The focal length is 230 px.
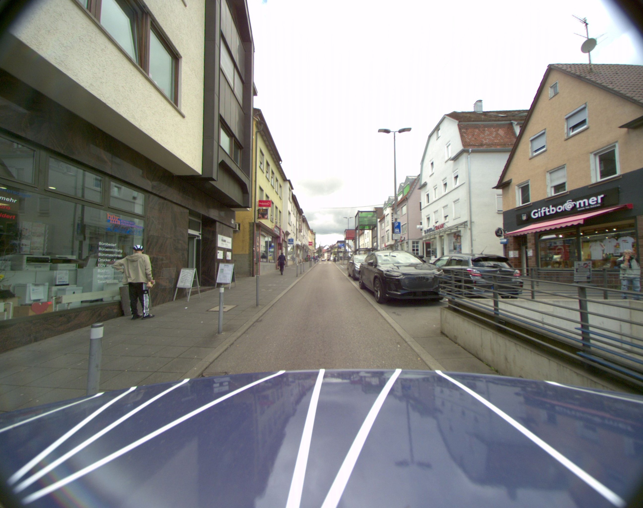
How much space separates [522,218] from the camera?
14.0 metres

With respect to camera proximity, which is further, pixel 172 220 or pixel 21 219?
pixel 21 219

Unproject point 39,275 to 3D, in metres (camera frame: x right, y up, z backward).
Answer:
(-5.84, -0.40, -4.65)

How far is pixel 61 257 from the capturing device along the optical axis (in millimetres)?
6803

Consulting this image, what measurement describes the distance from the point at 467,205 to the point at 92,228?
2375 centimetres

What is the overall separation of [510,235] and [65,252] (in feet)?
63.7

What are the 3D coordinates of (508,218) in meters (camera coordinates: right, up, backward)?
(12.56, 2.57, -15.24)

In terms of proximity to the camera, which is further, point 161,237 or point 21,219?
point 21,219

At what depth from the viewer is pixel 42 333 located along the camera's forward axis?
3.78 m

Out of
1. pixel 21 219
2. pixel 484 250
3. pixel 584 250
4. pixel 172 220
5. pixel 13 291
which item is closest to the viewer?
pixel 13 291

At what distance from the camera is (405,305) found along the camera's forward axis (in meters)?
6.95

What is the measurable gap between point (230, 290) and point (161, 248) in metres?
3.95

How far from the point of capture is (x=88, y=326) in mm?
4509

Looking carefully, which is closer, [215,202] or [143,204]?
[143,204]

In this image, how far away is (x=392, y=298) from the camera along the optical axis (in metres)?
6.15

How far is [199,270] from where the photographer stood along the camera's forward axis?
31.5 ft

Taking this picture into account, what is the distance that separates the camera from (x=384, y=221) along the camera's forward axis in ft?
159

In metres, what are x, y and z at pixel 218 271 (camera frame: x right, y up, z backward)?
(-4.52, -0.65, -9.79)

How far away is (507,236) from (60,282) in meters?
18.3

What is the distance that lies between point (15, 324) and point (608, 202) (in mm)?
18667

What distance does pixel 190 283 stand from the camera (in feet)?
23.1

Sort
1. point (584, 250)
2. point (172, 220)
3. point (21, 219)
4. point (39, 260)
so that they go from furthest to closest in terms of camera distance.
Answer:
point (584, 250) > point (21, 219) > point (172, 220) > point (39, 260)

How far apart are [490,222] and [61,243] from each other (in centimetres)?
2591
